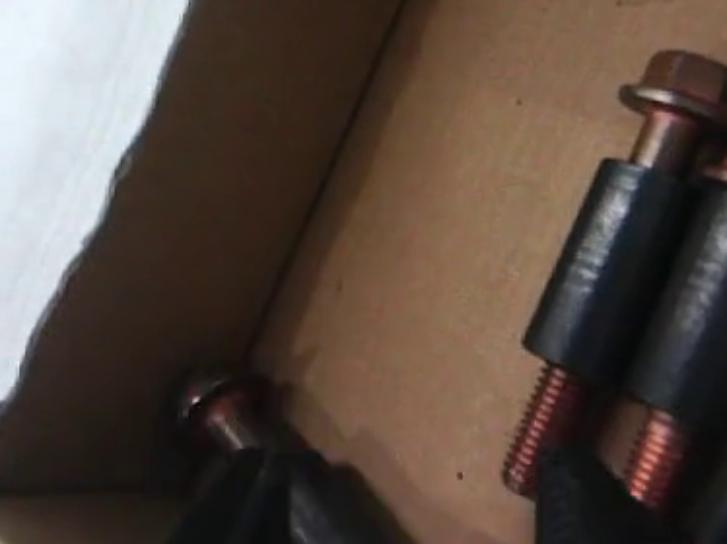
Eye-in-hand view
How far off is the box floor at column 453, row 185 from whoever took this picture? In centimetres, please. about 18.3 centimetres
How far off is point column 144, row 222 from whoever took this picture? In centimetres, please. about 17.3 centimetres
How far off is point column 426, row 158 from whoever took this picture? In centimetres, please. about 18.8 centimetres
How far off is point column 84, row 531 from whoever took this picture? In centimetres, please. about 17.1 centimetres
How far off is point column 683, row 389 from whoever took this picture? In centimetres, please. about 13.1 centimetres
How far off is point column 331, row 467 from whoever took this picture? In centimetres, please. about 18.5 centimetres
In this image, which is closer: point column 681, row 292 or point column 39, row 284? point column 681, row 292
